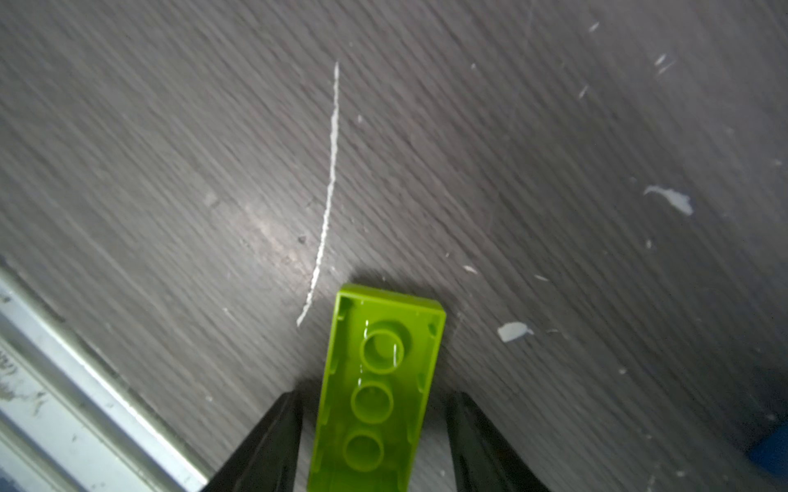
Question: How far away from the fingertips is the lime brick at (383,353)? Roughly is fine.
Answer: 2 centimetres

